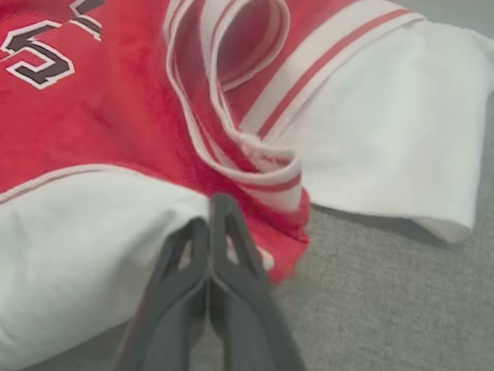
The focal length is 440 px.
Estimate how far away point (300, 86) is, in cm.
19.2
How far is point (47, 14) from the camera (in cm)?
25.0
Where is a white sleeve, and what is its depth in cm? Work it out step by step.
Position in the image: (383, 136)
Opposite edges: (314, 92), (482, 144)
Size in the image = sqrt((482 - 314)^2 + (144 - 92)^2) = 176 px
Physical size ≈ 7.0 cm
Distance = focal length * physical size / size in the image = 440 * 7.0 / 176 = 17.5 cm
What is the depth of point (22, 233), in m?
0.127
